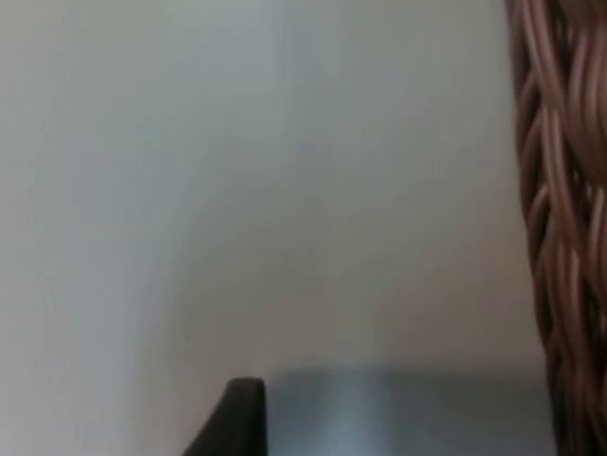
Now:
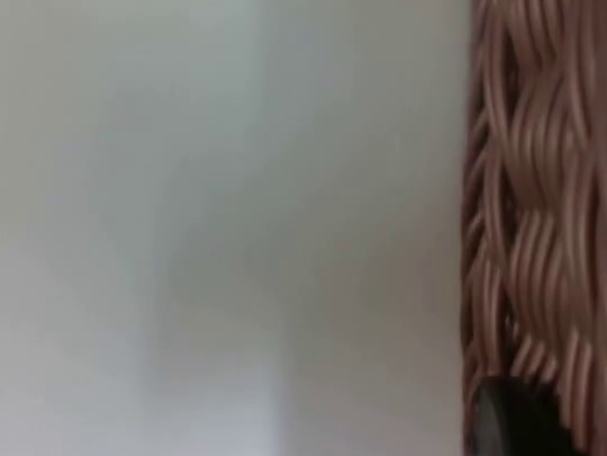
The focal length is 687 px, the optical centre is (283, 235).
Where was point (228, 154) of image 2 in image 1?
[302, 134]
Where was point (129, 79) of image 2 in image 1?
[190, 48]
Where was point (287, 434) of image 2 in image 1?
[367, 449]
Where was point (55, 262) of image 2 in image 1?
[110, 260]
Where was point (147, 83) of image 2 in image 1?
[210, 53]
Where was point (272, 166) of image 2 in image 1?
[351, 146]
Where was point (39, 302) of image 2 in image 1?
[93, 305]
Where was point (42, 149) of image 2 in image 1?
[93, 131]
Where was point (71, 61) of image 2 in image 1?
[124, 28]
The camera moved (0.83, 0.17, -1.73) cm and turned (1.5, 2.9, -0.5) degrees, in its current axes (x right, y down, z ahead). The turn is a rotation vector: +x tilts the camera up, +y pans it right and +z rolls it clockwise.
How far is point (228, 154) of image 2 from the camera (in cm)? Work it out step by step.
In image 1: (302, 134)
Lens distortion: small
Without the rotation = (302, 134) rotated by (-1.5, -2.9, 0.5) degrees = (268, 152)
Disparity in x = 268 − 228 = 40 px
Pixels from centre = 268 − 283 = -15 px
Depth = (focal length × move right − pixels from centre × move ahead) / disparity = (687 × 0.83 − (-15) × (-1.73)) / 40 = (570.21 − 25.95) / 40 = 544.26 / 40 = 13.6 cm
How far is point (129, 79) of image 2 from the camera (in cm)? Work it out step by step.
In image 1: (190, 48)
Lens distortion: small
Without the rotation = (190, 48) rotated by (-1.5, -2.9, 0.5) degrees = (157, 65)
Disparity in x = 157 − 129 = 28 px
Pixels from centre = 157 − 283 = -126 px
Depth = (focal length × move right − pixels from centre × move ahead) / disparity = (687 × 0.83 − (-126) × (-1.73)) / 28 = (570.21 − 217.98) / 28 = 352.23 / 28 = 12.6 cm
